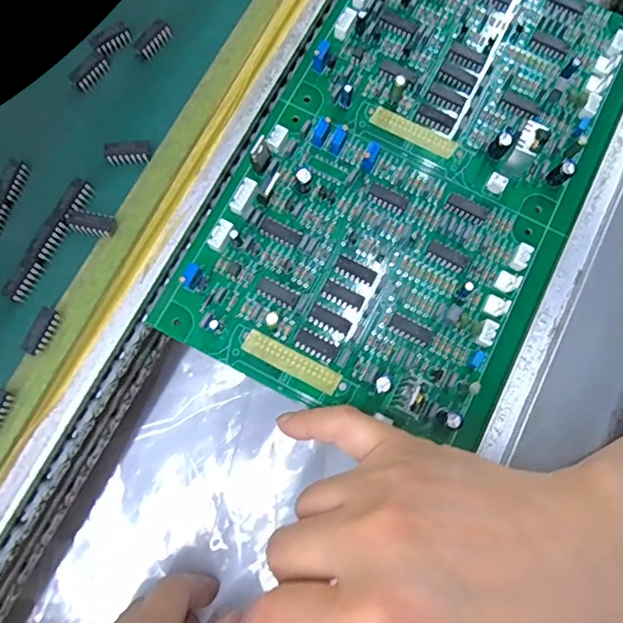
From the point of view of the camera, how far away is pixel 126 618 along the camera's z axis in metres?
0.223

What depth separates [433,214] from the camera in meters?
0.231

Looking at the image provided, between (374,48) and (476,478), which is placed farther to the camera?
(374,48)

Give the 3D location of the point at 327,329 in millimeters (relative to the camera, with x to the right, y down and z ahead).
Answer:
(7, 8, 218)

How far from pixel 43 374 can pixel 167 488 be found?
0.124 meters

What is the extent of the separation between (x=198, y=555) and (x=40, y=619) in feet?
0.285

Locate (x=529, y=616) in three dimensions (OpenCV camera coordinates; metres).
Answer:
(0.058, 0.082, 0.135)

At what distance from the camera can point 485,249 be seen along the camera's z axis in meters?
0.228

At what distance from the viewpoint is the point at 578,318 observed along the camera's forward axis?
0.689ft

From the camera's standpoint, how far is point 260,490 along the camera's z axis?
0.295 meters

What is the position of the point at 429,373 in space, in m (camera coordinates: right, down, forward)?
(0.050, 0.026, 0.216)

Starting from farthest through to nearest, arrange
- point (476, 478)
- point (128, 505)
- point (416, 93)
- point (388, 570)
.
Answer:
point (128, 505), point (416, 93), point (476, 478), point (388, 570)

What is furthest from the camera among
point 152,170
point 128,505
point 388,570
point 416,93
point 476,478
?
point 128,505

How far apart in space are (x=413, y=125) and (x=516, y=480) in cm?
16.4

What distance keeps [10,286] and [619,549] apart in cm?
23.0

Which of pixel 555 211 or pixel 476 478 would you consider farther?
pixel 555 211

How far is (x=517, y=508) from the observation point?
152 millimetres

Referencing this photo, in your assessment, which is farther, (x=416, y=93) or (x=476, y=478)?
(x=416, y=93)

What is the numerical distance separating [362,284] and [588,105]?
13.9cm

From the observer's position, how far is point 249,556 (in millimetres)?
291

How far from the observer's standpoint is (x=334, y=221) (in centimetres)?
23.0

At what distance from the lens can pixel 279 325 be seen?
21.9cm

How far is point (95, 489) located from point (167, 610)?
0.093 meters
